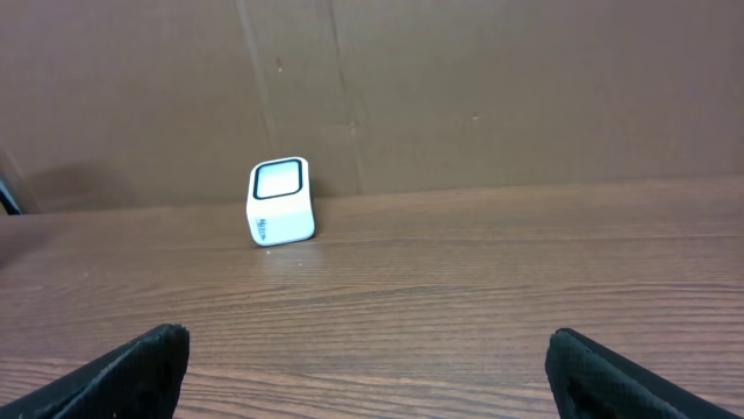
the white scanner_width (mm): 93
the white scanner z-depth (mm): 542
